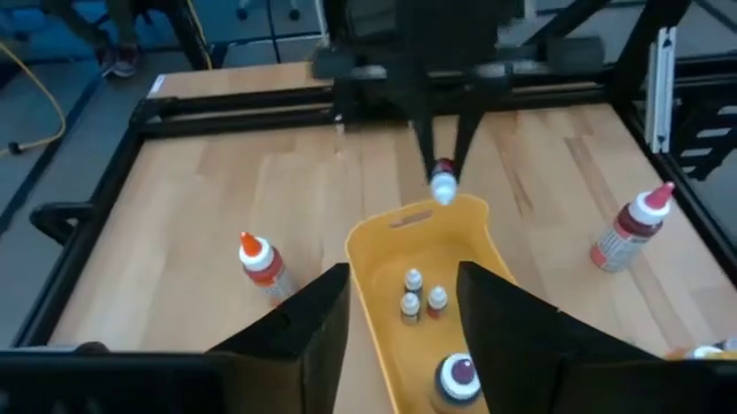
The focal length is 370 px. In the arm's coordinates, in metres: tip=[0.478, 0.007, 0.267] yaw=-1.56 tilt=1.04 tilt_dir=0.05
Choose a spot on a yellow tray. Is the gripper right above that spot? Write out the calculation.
Yellow tray: pixel (426, 236)
Spot straight below the gripper: below the picture
Offset right in the picture ≈ 0.031 m
Offset up in the picture ≈ 0.179 m
Picture right, in the arm's axes = (cos(yaw), sin(yaw)) = (cos(-1.56), sin(-1.56)) = (0.011, -1.000)
Picture up, in the arm's axes = (-sin(yaw), cos(yaw)) = (1.000, 0.011)
Move = offset right × picture right + offset up × picture up = 0.031 × (0.011, -1.000) + 0.179 × (1.000, 0.011) = (0.179, -0.029) m
New position = tip + move = (0.478, 0.007) + (0.179, -0.029) = (0.657, -0.022) m
Distance to move = √(0.179² + (-0.029)²) = 0.181 m
Lined up (within 0.02 m)? 0.181 ≥ 0.02, so no
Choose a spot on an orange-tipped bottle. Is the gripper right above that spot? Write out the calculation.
Orange-tipped bottle: pixel (265, 269)
Spot straight below the gripper: below the picture
Offset right in the picture ≈ -0.120 m
Offset up in the picture ≈ 0.116 m
Picture right, in the arm's axes = (cos(yaw), sin(yaw)) = (cos(-1.56), sin(-1.56)) = (0.011, -1.000)
Picture up, in the arm's axes = (-sin(yaw), cos(yaw)) = (1.000, 0.011)
Move = offset right × picture right + offset up × picture up = -0.120 × (0.011, -1.000) + 0.116 × (1.000, 0.011) = (0.115, 0.121) m
New position = tip + move = (0.478, 0.007) + (0.115, 0.121) = (0.593, 0.128) m
Distance to move = √(0.115² + 0.121²) = 0.167 m
Lined up (within 0.02 m)? 0.167 ≥ 0.02, so no
